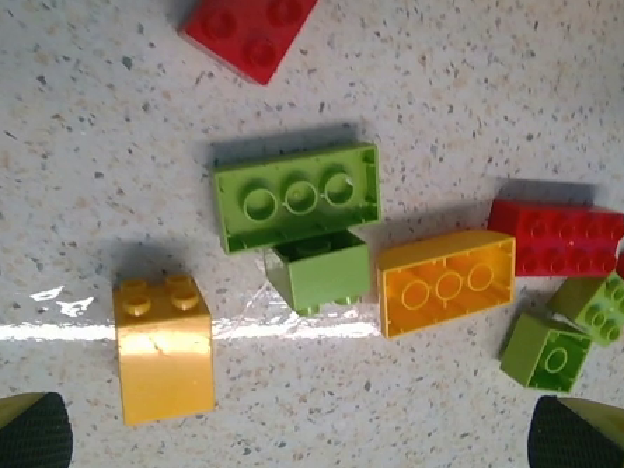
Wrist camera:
Operator: Does a push to the left in the image carry the wide green brick near (296, 196) toward or away from the yellow cube near (166, 348)?
[A] away from
[B] toward
Robot: B
Operator: Where, right or left, would the yellow cube near (166, 348) be in a left-right mirrored copy of the picture?
[A] right
[B] left
Robot: A
Operator: If the photo were cut vertically halfway between the red block near (558, 238) and the wide green brick near (296, 196), would the red block near (558, 238) be on the left or right piece?
[A] right
[B] left
Robot: A
Operator: Suppose a fan blew on the orange brick near (446, 283) from the side that faces away from the centre of the picture. Which way would it get pushed, right or left?
[A] left
[B] right
Robot: A
Operator: Panning which way, right or left, would be sensible if you want the orange brick near (446, 283) centred in the shot?
[A] right
[B] left
Robot: A
Operator: Because of the red block near (558, 238), which side of the frame is the safe lane, right or left?
[A] left
[B] right
Robot: A
